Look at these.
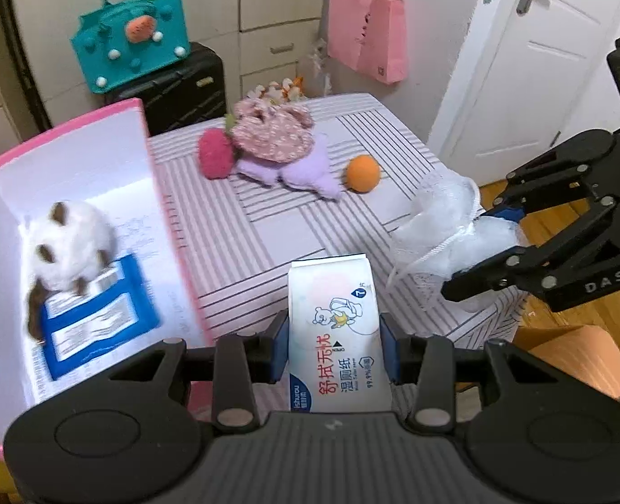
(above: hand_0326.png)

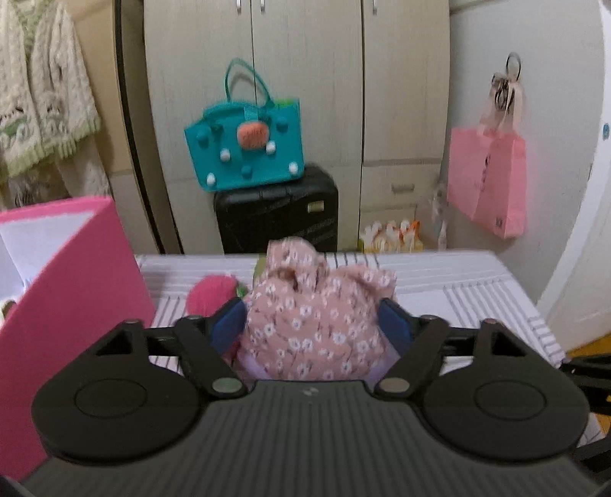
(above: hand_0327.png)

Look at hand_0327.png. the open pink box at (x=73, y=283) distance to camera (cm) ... 12
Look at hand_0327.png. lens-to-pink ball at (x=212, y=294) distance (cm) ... 17
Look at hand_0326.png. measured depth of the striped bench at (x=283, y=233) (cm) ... 34
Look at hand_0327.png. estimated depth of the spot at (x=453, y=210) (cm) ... 93
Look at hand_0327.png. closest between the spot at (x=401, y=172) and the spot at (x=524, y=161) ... spot at (x=524, y=161)
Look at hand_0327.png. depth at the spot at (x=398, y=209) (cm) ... 111
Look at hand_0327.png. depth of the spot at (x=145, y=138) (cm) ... 96
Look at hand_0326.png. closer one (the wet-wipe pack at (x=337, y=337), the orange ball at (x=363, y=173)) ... wet-wipe pack
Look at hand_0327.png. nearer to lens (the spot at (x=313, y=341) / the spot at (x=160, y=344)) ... spot at (x=160, y=344)
